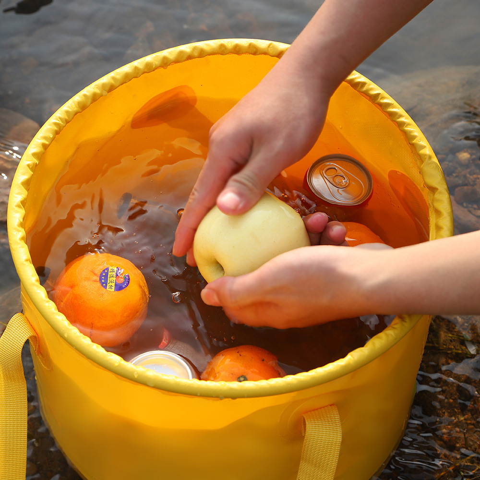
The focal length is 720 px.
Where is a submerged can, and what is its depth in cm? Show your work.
Location: (339, 181)
Edge pixels: (306, 173), (372, 189)
Span in the image = √((372 - 306)² + (189 - 173)²) = 68 px
Actual span ≈ 6.2 cm
Depth = focal length × actual span / span in the image = 720 × 6.2 / 68 = 65.6 cm
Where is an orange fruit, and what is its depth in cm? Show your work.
Location: (102, 297)
Edge pixels: (65, 268), (139, 325)
Span in the image = √((139 - 65)² + (325 - 268)²) = 93 px
Actual span ≈ 7.5 cm
Depth = focal length × actual span / span in the image = 720 × 7.5 / 93 = 58.1 cm
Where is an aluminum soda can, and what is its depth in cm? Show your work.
Location: (165, 364)
Edge pixels: (132, 358), (196, 372)
Span in the image = √((196 - 132)² + (372 - 358)²) = 66 px
Actual span ≈ 5.2 cm
Depth = focal length × actual span / span in the image = 720 × 5.2 / 66 = 56.7 cm
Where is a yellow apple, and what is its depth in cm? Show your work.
Location: (247, 237)
Edge pixels: (194, 256), (301, 218)
Span in the image = √((301 - 194)² + (256 - 218)²) = 114 px
Actual span ≈ 8.5 cm
Depth = focal length × actual span / span in the image = 720 × 8.5 / 114 = 53.7 cm
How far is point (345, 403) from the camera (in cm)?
49.7
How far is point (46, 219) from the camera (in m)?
0.605
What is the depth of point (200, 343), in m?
0.588
